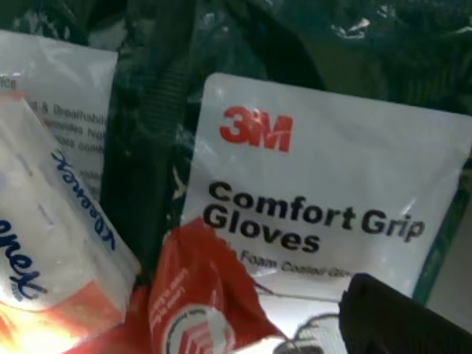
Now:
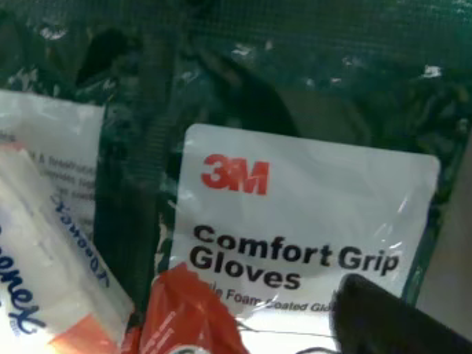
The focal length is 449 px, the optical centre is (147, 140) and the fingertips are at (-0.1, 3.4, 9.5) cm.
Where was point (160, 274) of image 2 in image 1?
[172, 231]
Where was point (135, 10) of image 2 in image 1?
out of view
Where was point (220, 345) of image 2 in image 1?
[234, 306]
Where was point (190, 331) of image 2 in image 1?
[202, 290]
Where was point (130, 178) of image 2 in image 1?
[142, 129]
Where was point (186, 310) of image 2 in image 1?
[199, 269]
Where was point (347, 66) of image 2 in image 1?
[383, 16]
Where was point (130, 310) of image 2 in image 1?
[136, 272]
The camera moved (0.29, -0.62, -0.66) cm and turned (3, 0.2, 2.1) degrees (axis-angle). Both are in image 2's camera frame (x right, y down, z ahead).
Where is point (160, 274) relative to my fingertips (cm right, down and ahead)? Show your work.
In image 1: (172, 231)
Lens distortion: small
Corrected for the turn = (172, 231) rotated by (-3, -0.2, -2.1) degrees = (175, 255)
Disparity in y = 255 − 274 = -19 px
Pixels from centre = 255 − 140 = 115 px
Depth = (focal length × move down − pixels from centre × move ahead) ÷ disparity = (449 × (-0.62) − 115 × (-0.66)) ÷ (-19) = (-278.38 − (-75.9)) ÷ (-19) = -202.48 ÷ (-19) = 10.7 cm
Right of the camera = (x − centre x) × depth ÷ focal length = (160 − 147) × 10.7 ÷ 449 = 0.3 cm
Down from the camera = (y − centre y) × depth ÷ focal length = (274 − 140) × 10.7 ÷ 449 = 3.2 cm
Offset = (right, down, depth) − fingertips = (0.3, 3.2, 10.7) − (-0.1, 3.4, 9.5) = (0.4, -0.2, 1.2) cm
Would closing now pinch that exact spot? maybe
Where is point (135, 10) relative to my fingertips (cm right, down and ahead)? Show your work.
In image 1: out of view, so can't triangulate
Depth ≈ 10.3 cm
Right of the camera = (x − centre x) × depth ÷ focal length = (135 − 147) × 10.3 ÷ 449 = -0.3 cm
Down from the camera = (y − centre y) × depth ÷ focal length = (10 − 140) × 10.3 ÷ 449 = -3.0 cm
Offset = (right, down, depth) − fingertips = (-0.3, -3.0, 10.3) − (-0.1, 3.4, 9.5) = (-0.2, -6.4, 0.8) cm
Would closing now pinch that exact spot? no
